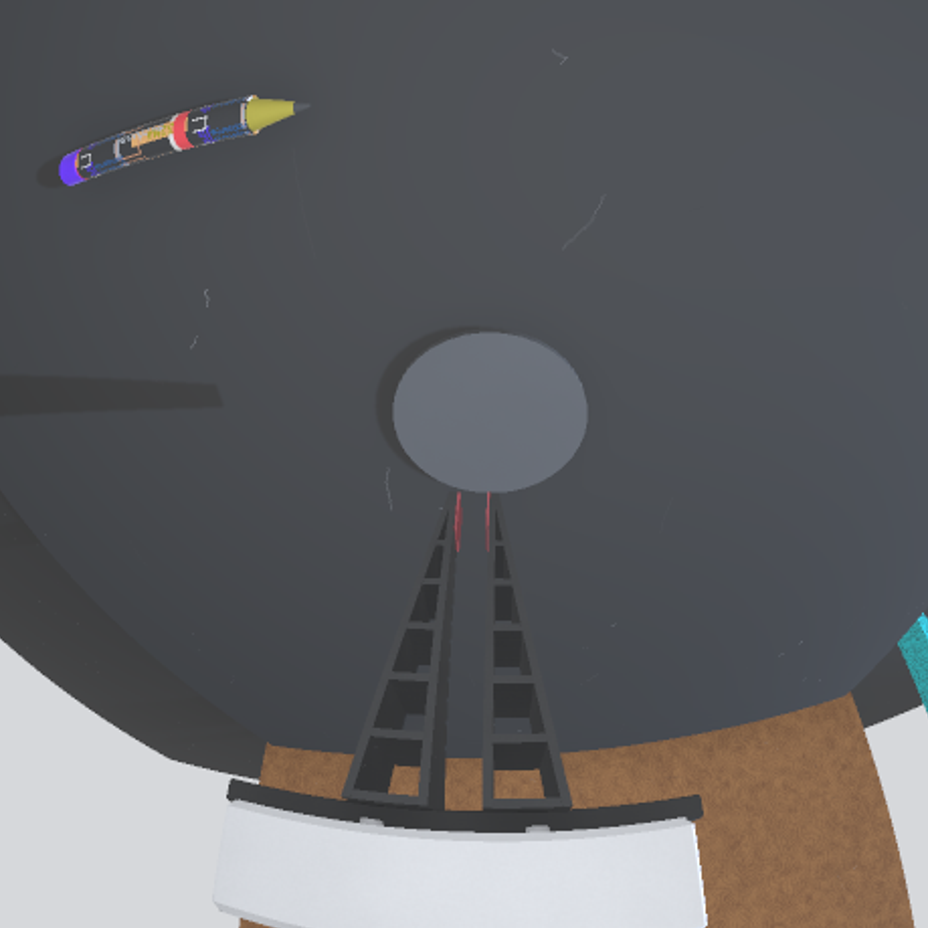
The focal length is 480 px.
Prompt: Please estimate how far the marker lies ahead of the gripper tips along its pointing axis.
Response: The approach-axis offset between the TCP and the marker is 4.5 centimetres.

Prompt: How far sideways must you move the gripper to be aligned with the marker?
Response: Seen from the wrist camera, the marker is offset from the fingertips by 10.6 centimetres to the left.

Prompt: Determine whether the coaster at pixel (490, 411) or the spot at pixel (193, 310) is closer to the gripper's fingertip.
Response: Of the coaster and the spot at pixel (193, 310), the one closer to the gripper's fingertips is the coaster.

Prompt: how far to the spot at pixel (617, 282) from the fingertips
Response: From the end effector fingertips to the spot at pixel (617, 282) it is 10.3 centimetres.

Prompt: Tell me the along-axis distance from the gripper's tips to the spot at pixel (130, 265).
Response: The forward offset of the spot at pixel (130, 265) from the gripper's fingertips along the approach axis is 5.9 centimetres.

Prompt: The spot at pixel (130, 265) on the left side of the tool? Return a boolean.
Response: true

